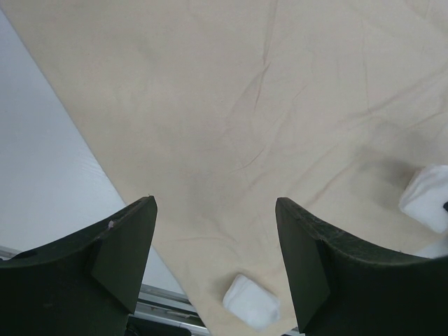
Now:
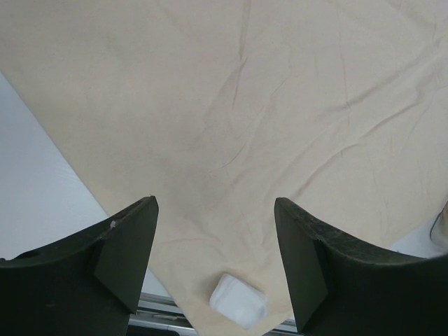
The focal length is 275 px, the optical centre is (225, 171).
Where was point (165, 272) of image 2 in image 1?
[181, 269]
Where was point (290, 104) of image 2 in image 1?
[311, 109]
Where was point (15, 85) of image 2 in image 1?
[52, 83]
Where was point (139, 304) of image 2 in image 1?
[154, 300]
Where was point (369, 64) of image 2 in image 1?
[391, 71]
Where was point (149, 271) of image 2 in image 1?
[165, 267]
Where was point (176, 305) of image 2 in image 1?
[189, 303]
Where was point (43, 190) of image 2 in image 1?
[70, 183]
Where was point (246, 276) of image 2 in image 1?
[260, 278]
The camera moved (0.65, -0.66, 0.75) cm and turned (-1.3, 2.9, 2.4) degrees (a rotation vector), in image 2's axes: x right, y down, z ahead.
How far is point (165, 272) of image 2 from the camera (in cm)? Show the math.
In image 1: (181, 269)
Lens distortion: small
With the camera's turn undone = (181, 269) rotated by (1.3, -2.9, -2.4) degrees = (171, 265)
Disparity in y = 265 − 272 = -7 px, too small to triangulate
Estimated depth ≈ 36.5 cm
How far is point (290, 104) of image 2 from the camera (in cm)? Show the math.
In image 1: (311, 109)
Lens distortion: small
With the camera's turn undone = (311, 109) rotated by (1.3, -2.9, -2.4) degrees = (294, 100)
Disparity in x = 294 − 290 = 4 px, too small to triangulate
Estimated depth ≈ 34.5 cm
